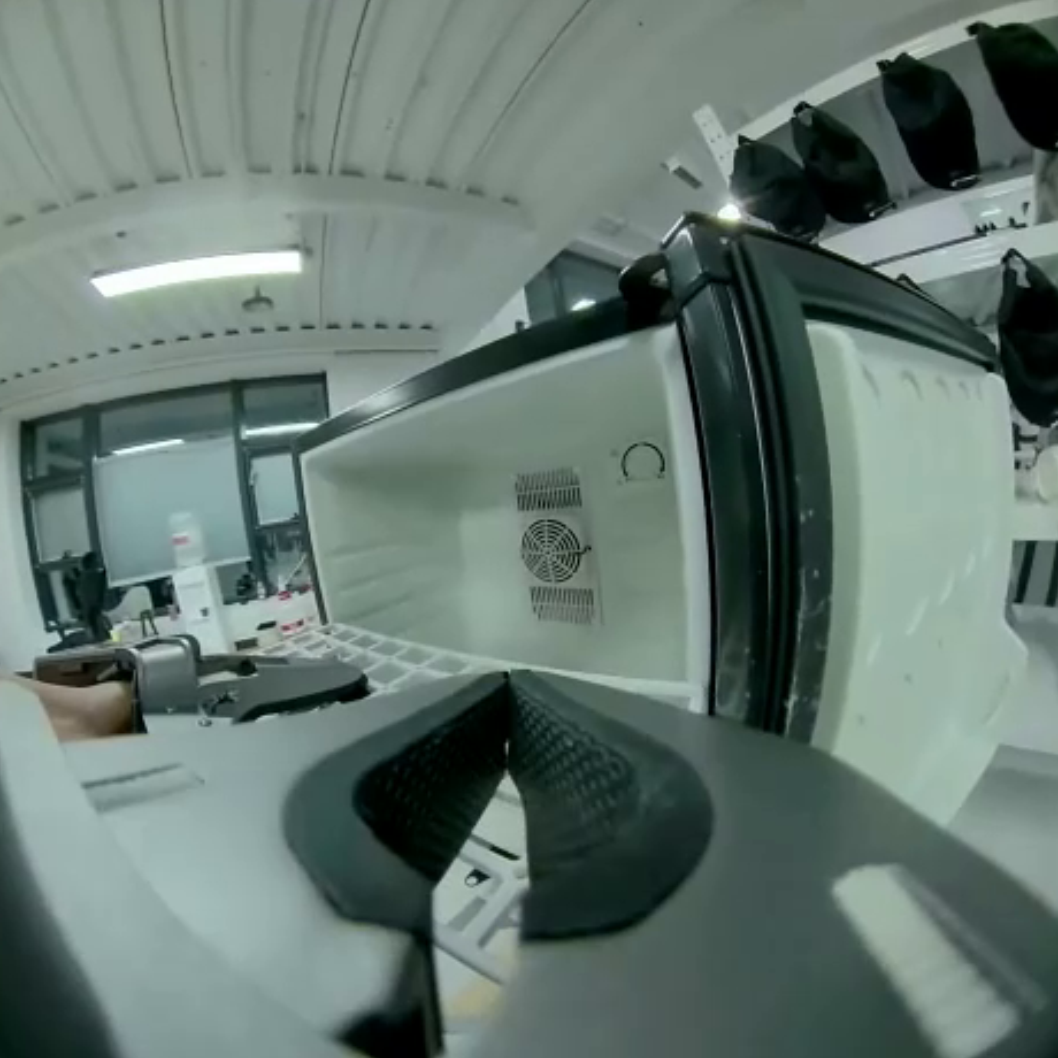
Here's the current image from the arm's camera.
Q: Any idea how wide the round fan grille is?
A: 85 mm
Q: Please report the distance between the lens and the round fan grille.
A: 453 mm
